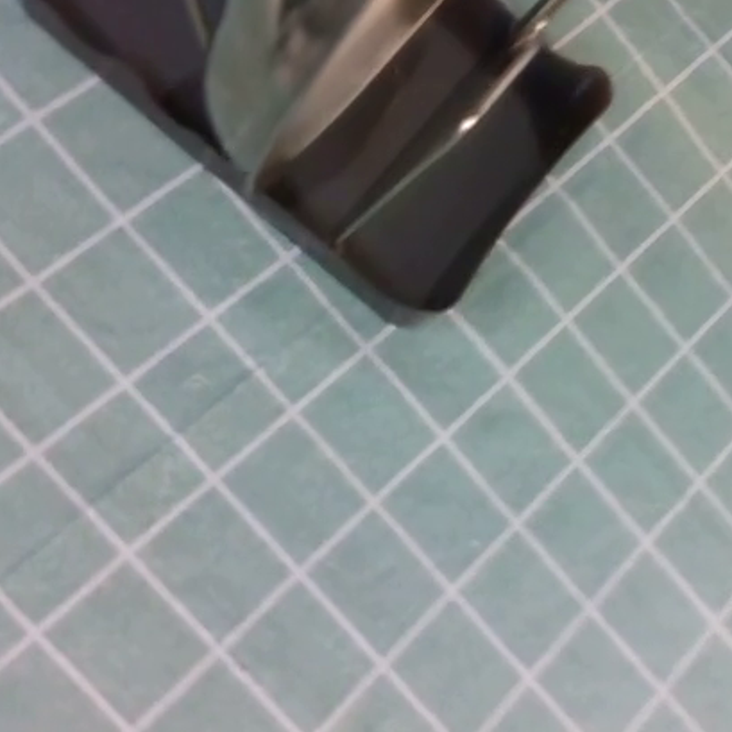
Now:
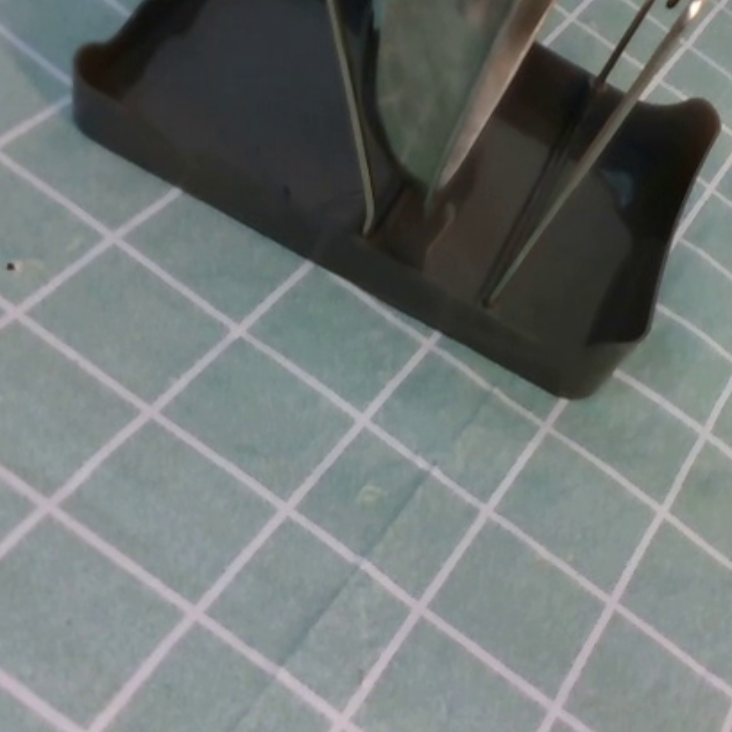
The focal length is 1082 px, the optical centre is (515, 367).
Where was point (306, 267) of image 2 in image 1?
[195, 169]
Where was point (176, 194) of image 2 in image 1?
[95, 81]
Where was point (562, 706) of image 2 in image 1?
[306, 572]
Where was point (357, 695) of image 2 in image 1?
[144, 535]
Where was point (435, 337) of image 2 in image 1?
[294, 252]
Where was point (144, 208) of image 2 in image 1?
[64, 92]
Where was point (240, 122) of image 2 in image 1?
[173, 13]
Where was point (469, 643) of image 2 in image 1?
[245, 513]
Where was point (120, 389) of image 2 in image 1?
[11, 260]
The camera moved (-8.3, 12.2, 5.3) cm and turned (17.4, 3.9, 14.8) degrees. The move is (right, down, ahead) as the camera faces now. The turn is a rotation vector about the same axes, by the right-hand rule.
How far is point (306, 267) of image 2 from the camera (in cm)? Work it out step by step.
Same point in image 1: (195, 169)
Lens distortion: small
Corrected for the turn = (195, 169) rotated by (-17.4, -3.9, -14.8) degrees = (114, 597)
Parallax in y = 597 - 267 = 330 px
Pixels from centre = 597 - 367 = 230 px
Depth = (focal length · move down - pixels from centre · move ahead) / parallax = (1082 · 12.2 - 230 · 5.3) / 330 = (13200.4 - 1219) / 330 = 11981.4 / 330 = 36.3 cm
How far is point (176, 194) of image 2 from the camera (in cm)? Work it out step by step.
Same point in image 1: (95, 81)
Lens distortion: small
Corrected for the turn = (95, 81) rotated by (-17.4, -3.9, -14.8) degrees = (-1, 536)
Parallax in y = 536 - 194 = 342 px
Pixels from centre = 536 - 367 = 169 px
Depth = (focal length · move down - pixels from centre · move ahead) / parallax = (1082 · 12.2 - 169 · 5.3) / 342 = (13200.4 - 895.7) / 342 = 12304.7 / 342 = 36.0 cm
